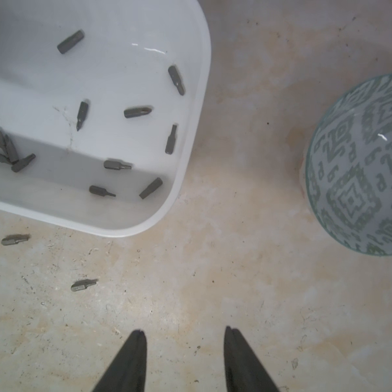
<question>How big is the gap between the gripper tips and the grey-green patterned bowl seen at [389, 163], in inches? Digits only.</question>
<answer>8.7</answer>
